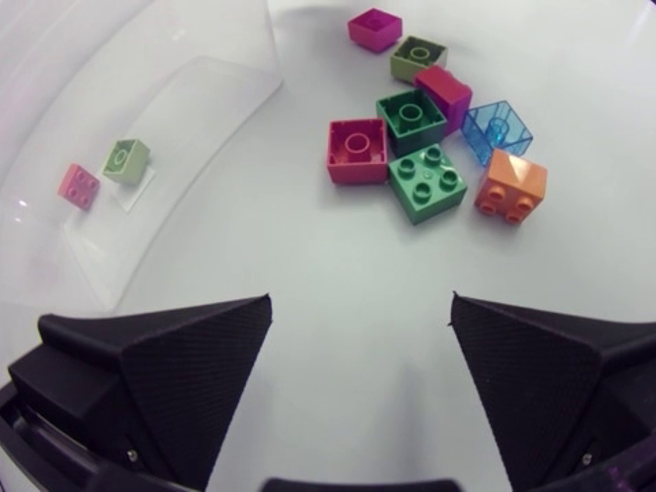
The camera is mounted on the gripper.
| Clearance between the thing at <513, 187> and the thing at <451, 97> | 36 mm |
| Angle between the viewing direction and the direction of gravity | 21° |
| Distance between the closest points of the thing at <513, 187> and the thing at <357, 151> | 49 mm |
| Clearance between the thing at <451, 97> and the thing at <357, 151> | 31 mm |
